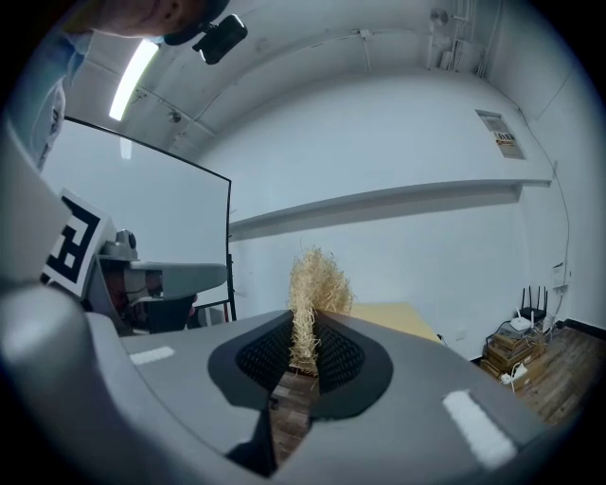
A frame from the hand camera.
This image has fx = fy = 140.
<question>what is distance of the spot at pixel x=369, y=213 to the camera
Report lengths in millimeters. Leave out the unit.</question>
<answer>953</answer>
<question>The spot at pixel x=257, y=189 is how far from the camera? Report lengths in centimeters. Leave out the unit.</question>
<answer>120</answer>
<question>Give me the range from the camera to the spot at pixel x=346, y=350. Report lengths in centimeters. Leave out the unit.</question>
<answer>7</answer>
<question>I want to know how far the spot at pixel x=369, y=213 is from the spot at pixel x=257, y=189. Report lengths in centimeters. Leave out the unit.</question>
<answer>95</answer>
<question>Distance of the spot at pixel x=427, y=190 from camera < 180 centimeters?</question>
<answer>Yep</answer>
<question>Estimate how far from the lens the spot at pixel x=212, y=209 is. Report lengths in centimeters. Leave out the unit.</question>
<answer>84</answer>
